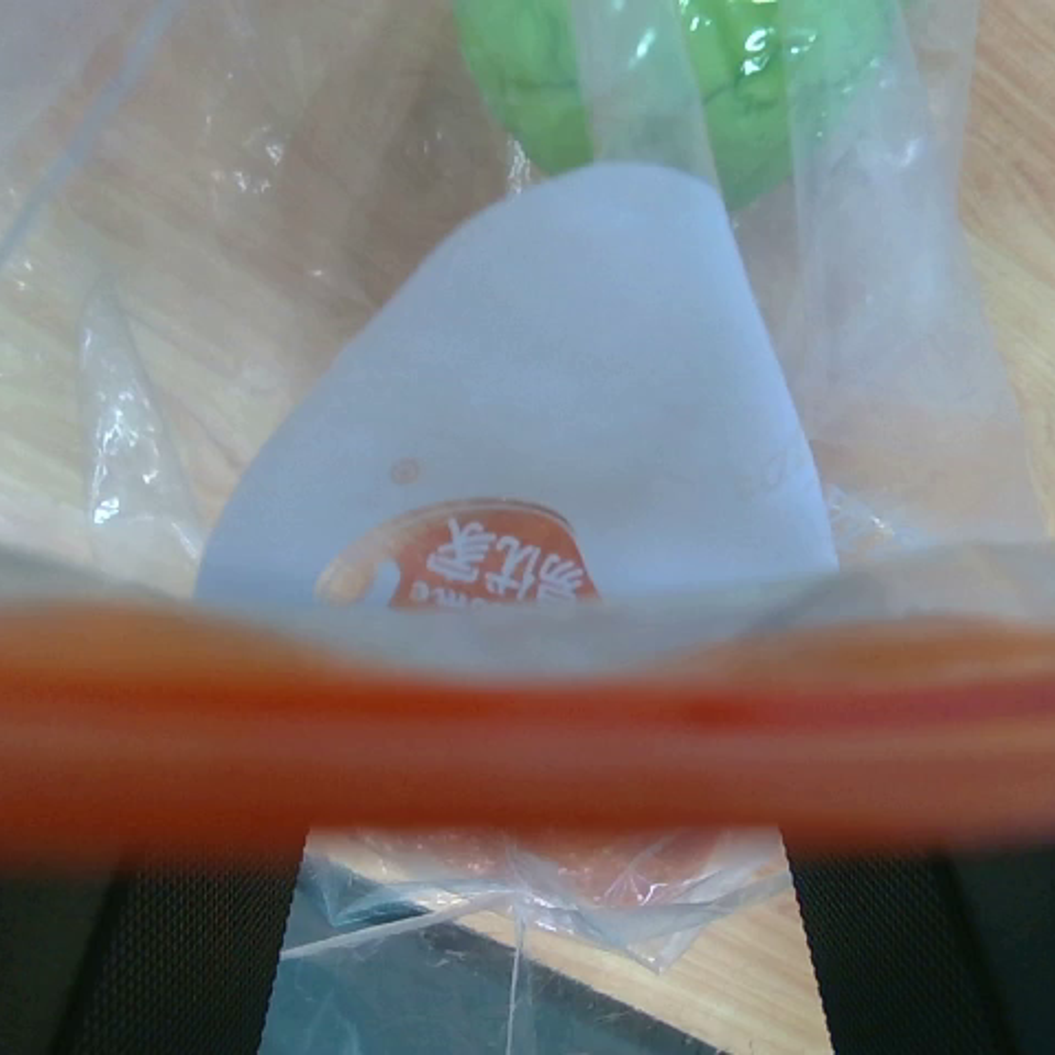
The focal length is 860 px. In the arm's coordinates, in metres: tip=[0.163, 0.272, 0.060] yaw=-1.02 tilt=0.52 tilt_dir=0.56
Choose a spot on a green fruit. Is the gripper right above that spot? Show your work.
Green fruit: pixel (765, 56)
Spot straight below the gripper: (545, 544)
Offset right in the image ≈ 0.039 m
Offset up in the image ≈ 0.096 m
Image right, in the arm's axes = (cos(yaw), sin(yaw)) = (cos(-1.02), sin(-1.02)) = (0.523, -0.852)
Image up, in the arm's axes = (-sin(yaw), cos(yaw)) = (0.852, 0.523)
Move = offset right × image right + offset up × image up = 0.039 × (0.523, -0.852) + 0.096 × (0.852, 0.523) = (0.102, 0.017) m
Target = tip + move = (0.163, 0.272) + (0.102, 0.017) = (0.265, 0.289) m
Distance to move = √(0.102² + 0.017²) = 0.103 m
Lined up (within 0.02 m)? 0.103 ≥ 0.02, so no
